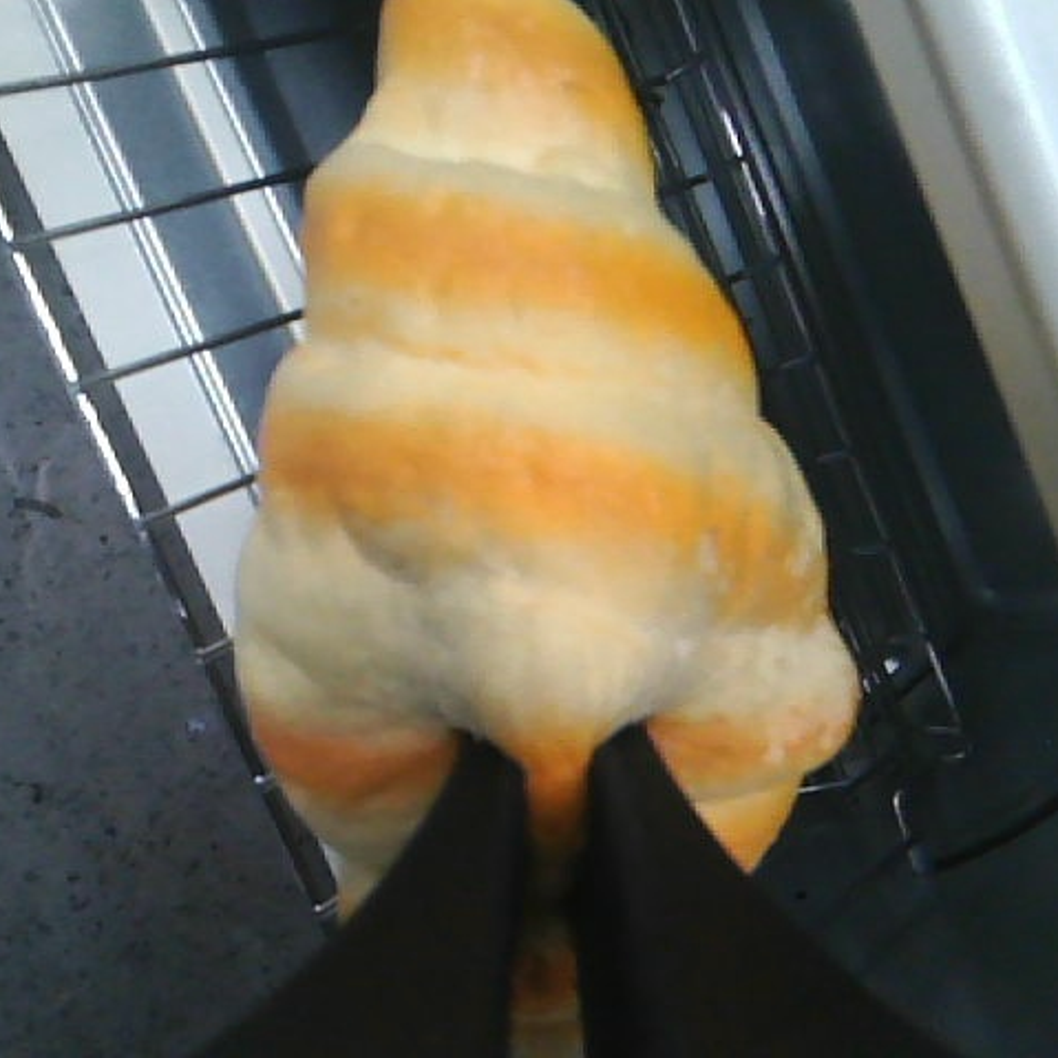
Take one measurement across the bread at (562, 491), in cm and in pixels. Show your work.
Physical span ≈ 6.1 cm
Endpoints: (242, 621), (756, 413)
Apparent span = √((756 - 242)² + (621 - 413)²) = 554 px
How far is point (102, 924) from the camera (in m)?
0.22
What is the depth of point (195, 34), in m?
0.23
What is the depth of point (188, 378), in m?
0.22
